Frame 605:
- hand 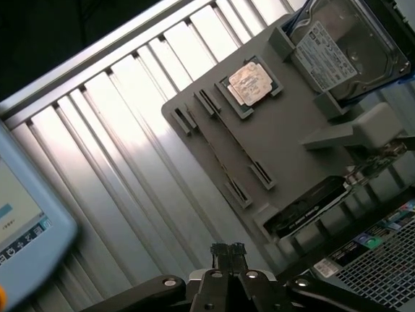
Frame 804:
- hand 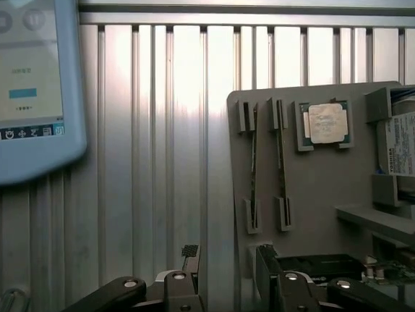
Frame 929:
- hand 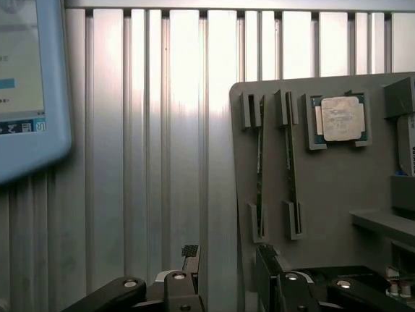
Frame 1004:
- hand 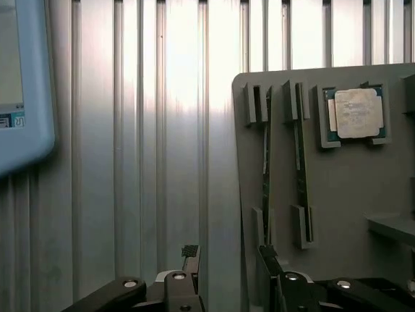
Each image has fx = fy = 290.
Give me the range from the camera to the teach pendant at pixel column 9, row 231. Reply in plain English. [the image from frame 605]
Roughly 32.5 centimeters.

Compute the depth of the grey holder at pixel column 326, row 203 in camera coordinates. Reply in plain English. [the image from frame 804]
That's 32.6 centimeters.

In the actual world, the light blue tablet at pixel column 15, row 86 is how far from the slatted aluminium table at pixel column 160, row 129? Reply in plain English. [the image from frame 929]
Close to 14.0 centimeters.

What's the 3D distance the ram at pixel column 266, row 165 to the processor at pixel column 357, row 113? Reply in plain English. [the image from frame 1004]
Approximately 9.4 centimeters.

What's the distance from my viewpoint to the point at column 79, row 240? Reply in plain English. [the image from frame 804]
That's 32.8 centimeters.

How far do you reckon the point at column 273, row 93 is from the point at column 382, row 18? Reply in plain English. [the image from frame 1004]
My estimate is 13.4 centimeters.

